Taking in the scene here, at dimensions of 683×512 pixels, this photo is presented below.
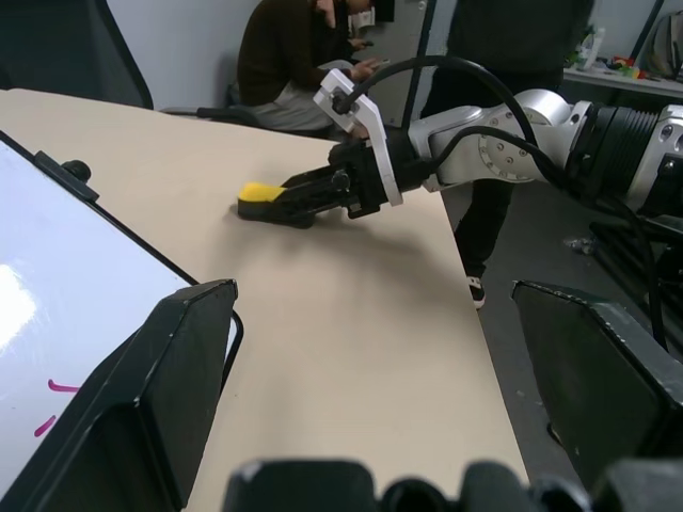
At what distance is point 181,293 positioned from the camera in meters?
0.083

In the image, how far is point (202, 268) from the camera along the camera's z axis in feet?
1.049

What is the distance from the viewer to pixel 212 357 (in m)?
0.087

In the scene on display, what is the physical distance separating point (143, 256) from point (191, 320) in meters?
0.181

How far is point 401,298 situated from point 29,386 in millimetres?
236

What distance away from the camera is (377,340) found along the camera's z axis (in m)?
0.285

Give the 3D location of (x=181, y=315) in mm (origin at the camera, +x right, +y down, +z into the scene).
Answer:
(-28, 10, 72)

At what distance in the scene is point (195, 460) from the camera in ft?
0.249

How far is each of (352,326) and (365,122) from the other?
0.153m

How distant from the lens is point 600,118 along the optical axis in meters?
0.281

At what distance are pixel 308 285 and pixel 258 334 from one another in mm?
63

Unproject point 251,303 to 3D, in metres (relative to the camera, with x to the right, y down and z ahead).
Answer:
(-0.064, 0.031, 0.296)

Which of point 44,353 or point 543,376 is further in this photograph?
point 44,353

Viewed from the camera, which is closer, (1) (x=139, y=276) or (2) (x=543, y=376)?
(2) (x=543, y=376)

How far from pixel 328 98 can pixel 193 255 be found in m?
0.160

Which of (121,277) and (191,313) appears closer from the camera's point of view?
(191,313)

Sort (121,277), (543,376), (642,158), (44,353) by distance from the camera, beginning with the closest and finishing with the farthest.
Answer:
1. (543,376)
2. (44,353)
3. (121,277)
4. (642,158)

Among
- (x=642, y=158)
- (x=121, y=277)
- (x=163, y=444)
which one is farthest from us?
(x=642, y=158)

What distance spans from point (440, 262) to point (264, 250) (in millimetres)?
153

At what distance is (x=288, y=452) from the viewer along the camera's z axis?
0.210 meters

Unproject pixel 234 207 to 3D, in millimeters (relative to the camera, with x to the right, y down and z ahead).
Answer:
(-103, -50, 402)

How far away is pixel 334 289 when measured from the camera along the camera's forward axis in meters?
0.322

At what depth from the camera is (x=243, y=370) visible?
0.246 metres
